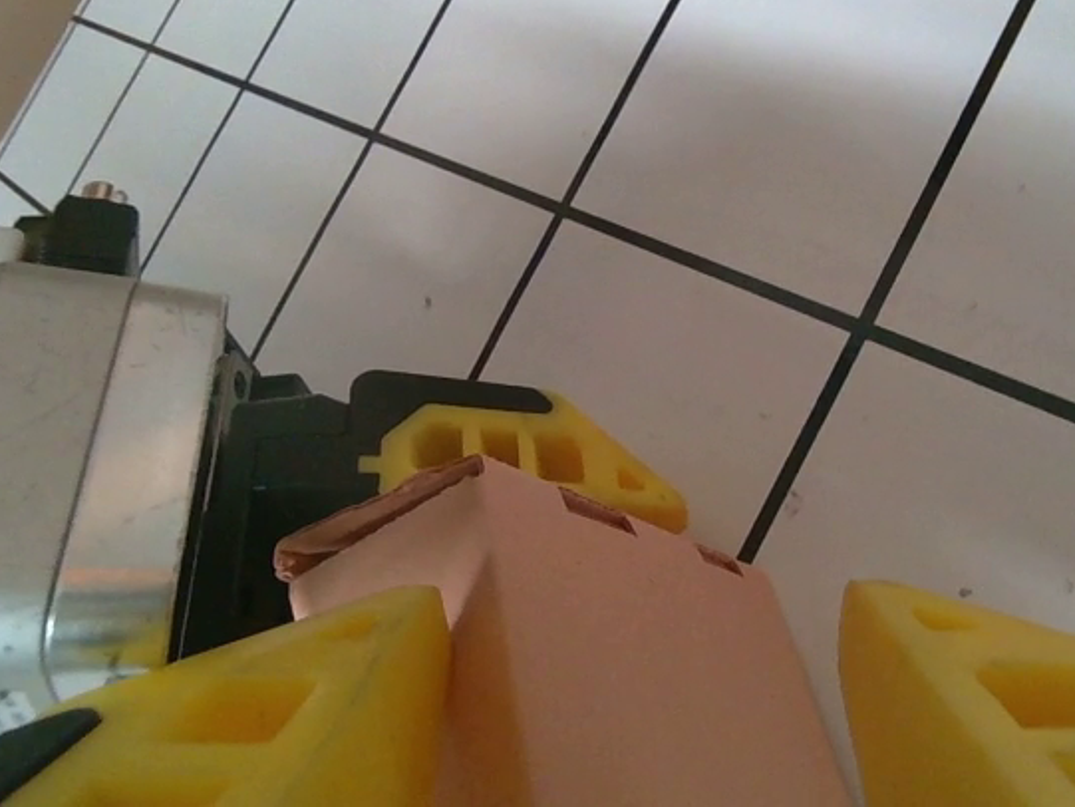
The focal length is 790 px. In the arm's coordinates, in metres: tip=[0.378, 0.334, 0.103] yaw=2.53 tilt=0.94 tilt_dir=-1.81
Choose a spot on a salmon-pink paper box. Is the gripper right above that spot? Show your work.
Salmon-pink paper box: at (628, 676)
Going straight down, the gripper lands at: (833, 637)
Offset right in the picture ≈ -0.009 m
Offset up in the picture ≈ -0.006 m
Picture right, in the arm's axes = (cos(yaw), sin(yaw)) = (cos(2.53), sin(2.53)) = (-0.819, 0.574)
Picture up, in the arm's axes = (-sin(yaw), cos(yaw)) = (-0.574, -0.819)
Move = offset right × picture right + offset up × picture up = -0.009 × (-0.819, 0.574) + (-0.006) × (-0.574, -0.819) = (0.011, 0.000) m
Target = tip + move = (0.378, 0.334) + (0.011, 0.000) = (0.389, 0.334) m
Distance to move = √(0.011² + 0.000²) = 0.011 m
Lined up (within 0.02 m)? 0.011 < 0.02, so yes
